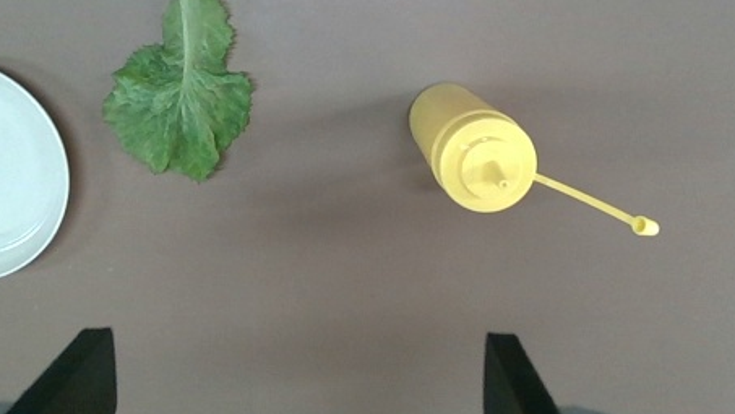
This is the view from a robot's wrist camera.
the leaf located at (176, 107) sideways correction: 13.1 centimetres left.
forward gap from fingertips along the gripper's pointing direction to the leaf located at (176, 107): 37.4 centimetres.
